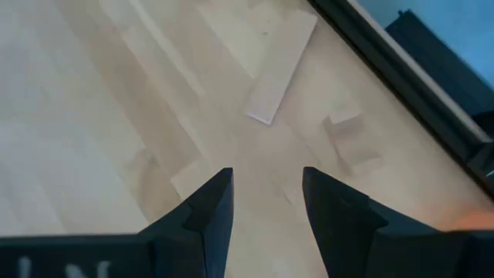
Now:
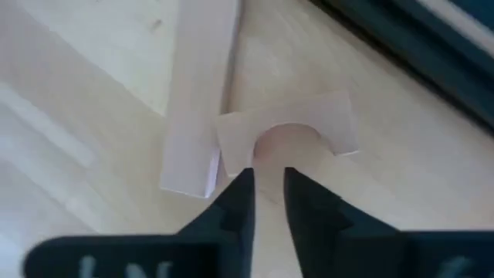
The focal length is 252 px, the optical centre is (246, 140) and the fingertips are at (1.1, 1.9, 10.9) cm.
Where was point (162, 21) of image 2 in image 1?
[267, 33]
